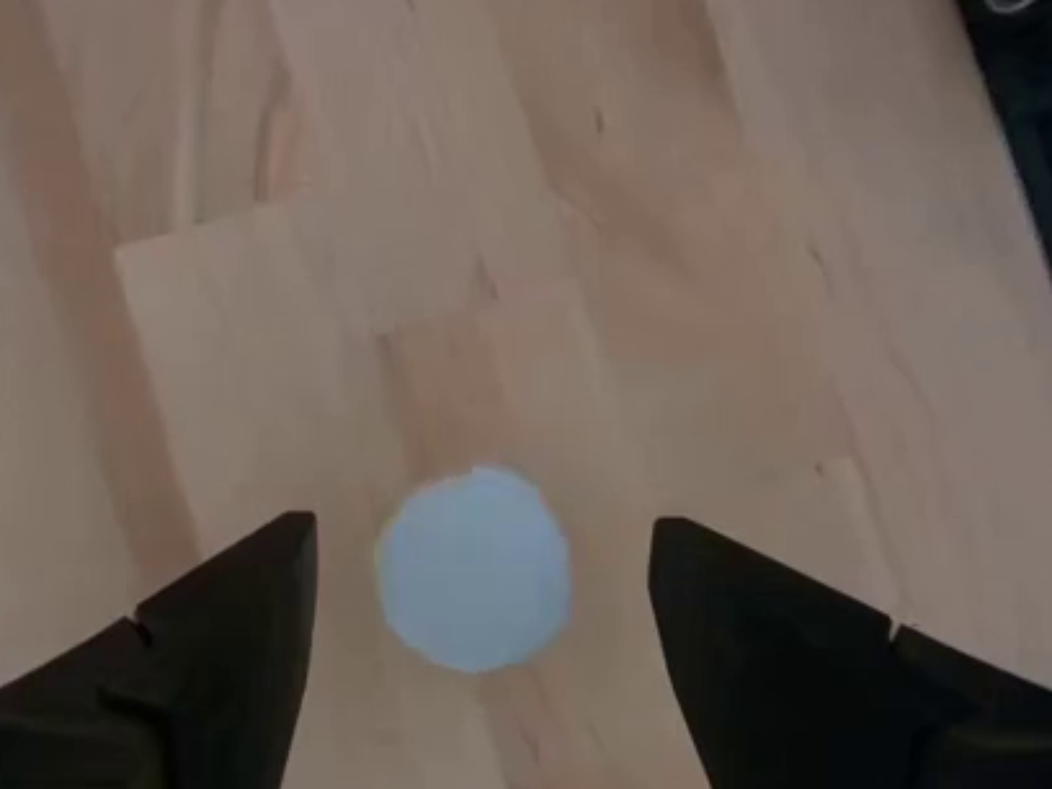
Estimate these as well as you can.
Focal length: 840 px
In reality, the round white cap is 3 cm wide.
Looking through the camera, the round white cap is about 12 cm away.
